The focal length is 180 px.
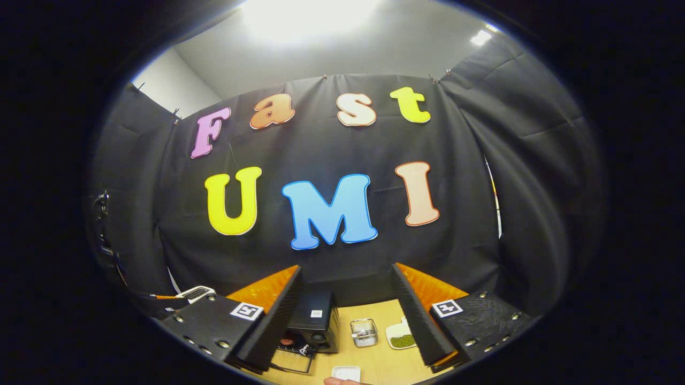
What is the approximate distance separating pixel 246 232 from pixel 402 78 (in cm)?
131.8

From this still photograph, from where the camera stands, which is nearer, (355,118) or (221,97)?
(355,118)

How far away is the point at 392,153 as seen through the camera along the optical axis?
2.357ft

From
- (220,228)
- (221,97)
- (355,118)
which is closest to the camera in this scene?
(220,228)

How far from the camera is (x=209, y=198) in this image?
2.010 feet

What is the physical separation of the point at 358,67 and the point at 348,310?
1747mm

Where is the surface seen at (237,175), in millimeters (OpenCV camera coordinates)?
(-467, -104, 647)

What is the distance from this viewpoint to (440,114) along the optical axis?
753 millimetres

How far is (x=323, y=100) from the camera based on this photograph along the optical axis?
29.33 inches

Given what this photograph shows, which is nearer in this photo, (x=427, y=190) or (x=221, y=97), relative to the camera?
(x=427, y=190)

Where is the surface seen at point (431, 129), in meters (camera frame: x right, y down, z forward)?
(0.462, -0.395, 0.745)

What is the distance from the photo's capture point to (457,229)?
2.144 ft

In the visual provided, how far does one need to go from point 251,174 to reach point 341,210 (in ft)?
1.383

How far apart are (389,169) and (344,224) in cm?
32.6

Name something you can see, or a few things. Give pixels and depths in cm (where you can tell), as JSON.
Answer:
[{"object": "small metal basket", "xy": [364, 331]}, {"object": "oven", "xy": [318, 315], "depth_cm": 35.2}, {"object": "food", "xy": [288, 339]}]

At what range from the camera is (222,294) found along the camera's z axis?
52.5 cm

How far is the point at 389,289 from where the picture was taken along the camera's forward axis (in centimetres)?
61.4

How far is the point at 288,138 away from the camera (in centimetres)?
69.4
